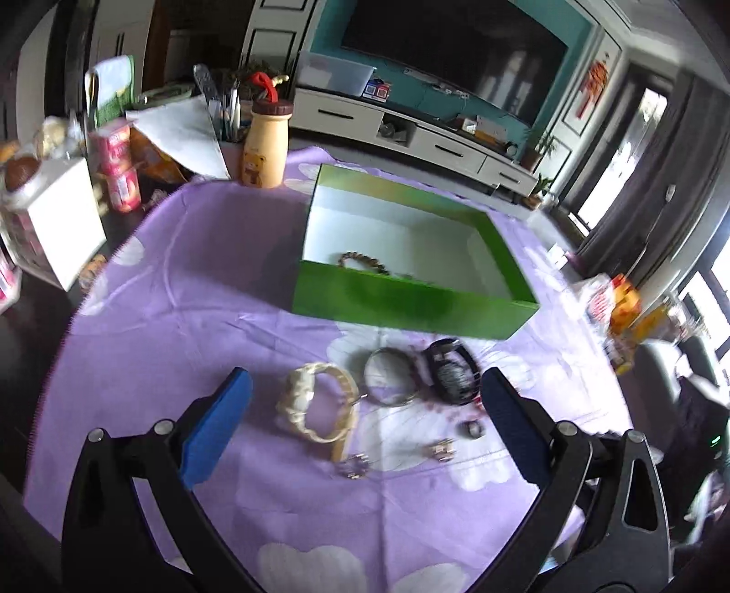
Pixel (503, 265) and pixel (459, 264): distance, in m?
0.073 m

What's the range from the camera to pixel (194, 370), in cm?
19.7 cm

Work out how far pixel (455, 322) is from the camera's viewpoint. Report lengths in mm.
295 mm

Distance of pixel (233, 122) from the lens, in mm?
371 mm

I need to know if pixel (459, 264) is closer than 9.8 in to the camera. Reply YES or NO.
NO

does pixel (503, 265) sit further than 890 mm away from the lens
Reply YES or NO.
NO

